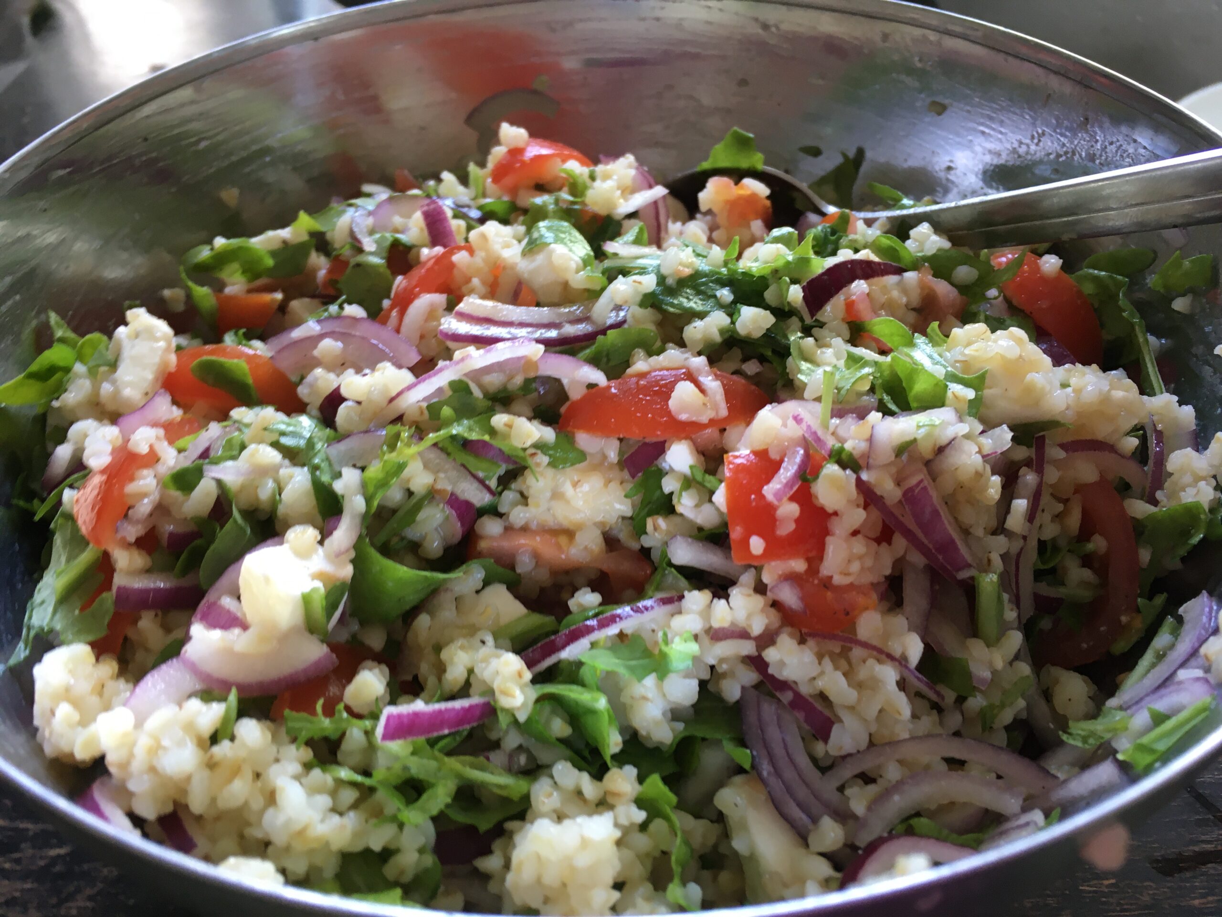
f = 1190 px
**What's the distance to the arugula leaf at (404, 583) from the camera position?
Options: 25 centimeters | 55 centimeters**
25 centimeters

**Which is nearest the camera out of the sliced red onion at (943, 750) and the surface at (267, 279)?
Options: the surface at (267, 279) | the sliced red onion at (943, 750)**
the sliced red onion at (943, 750)

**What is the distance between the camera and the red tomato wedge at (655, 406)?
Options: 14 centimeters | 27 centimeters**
27 centimeters

